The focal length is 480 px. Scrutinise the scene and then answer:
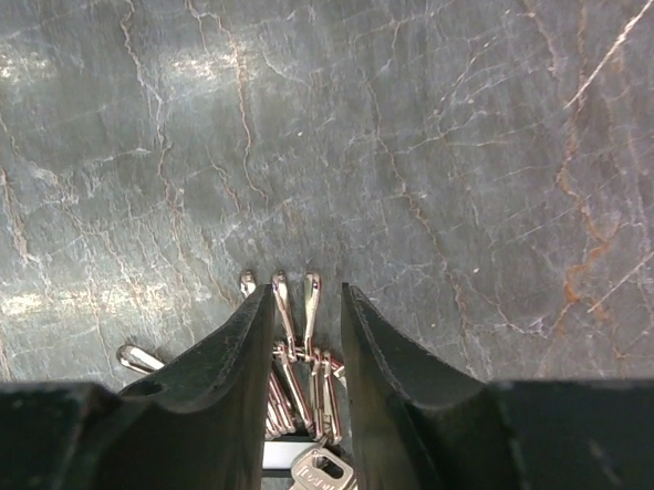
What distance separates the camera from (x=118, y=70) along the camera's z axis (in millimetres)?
169

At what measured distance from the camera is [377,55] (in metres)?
0.182

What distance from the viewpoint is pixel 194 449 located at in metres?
0.051

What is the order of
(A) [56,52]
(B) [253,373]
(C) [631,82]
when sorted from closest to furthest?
(B) [253,373] < (A) [56,52] < (C) [631,82]

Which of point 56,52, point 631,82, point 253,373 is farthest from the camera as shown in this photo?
point 631,82

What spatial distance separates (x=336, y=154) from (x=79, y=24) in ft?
0.340

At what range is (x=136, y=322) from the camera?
185 mm

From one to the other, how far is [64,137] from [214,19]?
0.229ft

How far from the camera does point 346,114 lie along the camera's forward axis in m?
0.184

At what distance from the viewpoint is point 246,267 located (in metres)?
0.188

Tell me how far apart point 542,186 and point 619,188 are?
35 millimetres

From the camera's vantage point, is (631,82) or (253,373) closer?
(253,373)

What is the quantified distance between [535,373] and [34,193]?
0.719 ft

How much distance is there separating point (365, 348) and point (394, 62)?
5.05 inches

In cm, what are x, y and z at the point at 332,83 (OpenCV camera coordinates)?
(0.2, -6.2, 18.1)

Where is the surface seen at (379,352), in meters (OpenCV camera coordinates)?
(0.010, 0.020, 0.092)

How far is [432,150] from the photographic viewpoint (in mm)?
191

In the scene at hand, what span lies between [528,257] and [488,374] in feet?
0.178

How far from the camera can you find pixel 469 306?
0.672 feet

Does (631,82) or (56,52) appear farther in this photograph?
(631,82)

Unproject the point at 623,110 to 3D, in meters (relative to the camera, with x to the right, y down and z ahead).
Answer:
(0.124, -0.056, 0.200)

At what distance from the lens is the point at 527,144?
0.644 feet
